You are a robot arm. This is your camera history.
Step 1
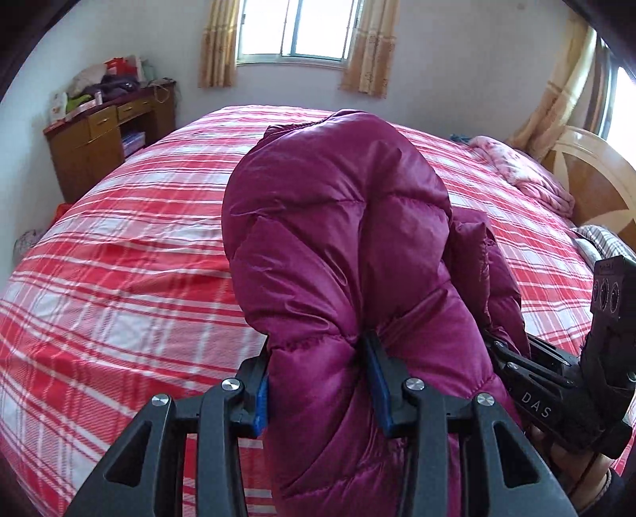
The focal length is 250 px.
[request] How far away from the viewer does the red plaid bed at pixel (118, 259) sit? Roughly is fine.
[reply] 23 cm
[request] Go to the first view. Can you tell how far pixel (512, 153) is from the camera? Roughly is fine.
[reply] 81 cm
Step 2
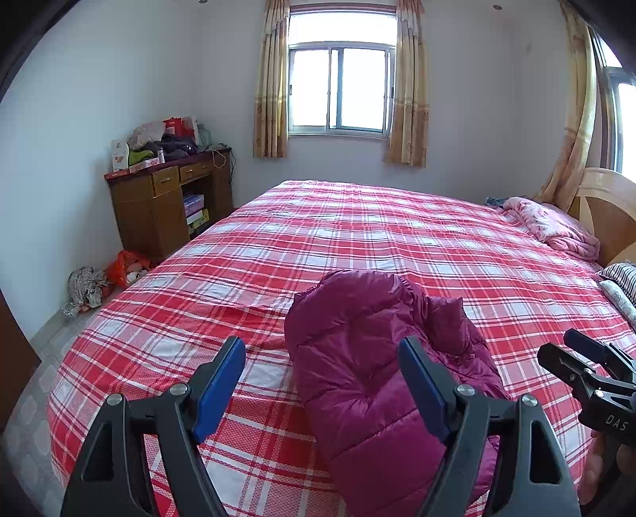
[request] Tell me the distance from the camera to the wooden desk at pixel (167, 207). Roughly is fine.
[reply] 151 cm
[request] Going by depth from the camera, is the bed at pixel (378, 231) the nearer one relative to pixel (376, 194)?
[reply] yes
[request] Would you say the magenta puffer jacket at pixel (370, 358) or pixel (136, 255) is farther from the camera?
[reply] pixel (136, 255)
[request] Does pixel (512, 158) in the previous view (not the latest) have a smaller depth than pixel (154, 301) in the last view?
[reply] no
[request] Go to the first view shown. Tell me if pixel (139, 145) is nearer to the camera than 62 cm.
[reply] no
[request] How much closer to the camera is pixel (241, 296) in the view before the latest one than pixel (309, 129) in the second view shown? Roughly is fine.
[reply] 204 cm
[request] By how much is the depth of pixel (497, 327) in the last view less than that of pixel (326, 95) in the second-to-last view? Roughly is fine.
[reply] 138 cm
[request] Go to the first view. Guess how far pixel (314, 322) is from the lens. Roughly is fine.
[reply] 10 cm
